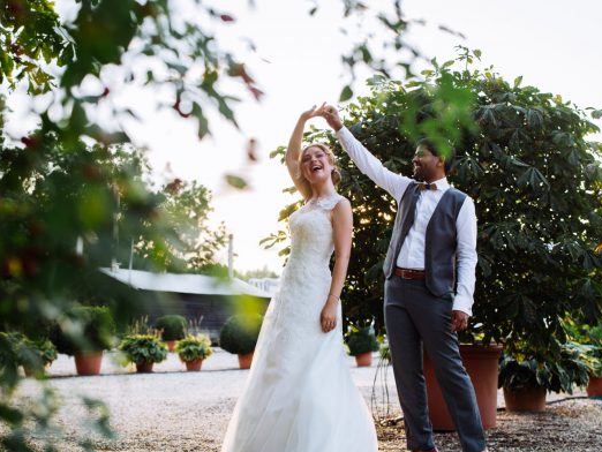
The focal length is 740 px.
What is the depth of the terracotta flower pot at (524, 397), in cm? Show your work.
Opposite edges: (504, 399), (546, 398)
Physical span ~ 40.3 cm
Apparent span = sqrt((546 - 504)**2 + (399 - 398)**2) = 42 px
Distance from the camera = focal length * physical span / apparent span = 740 * 40.3 / 42 = 710.0 cm
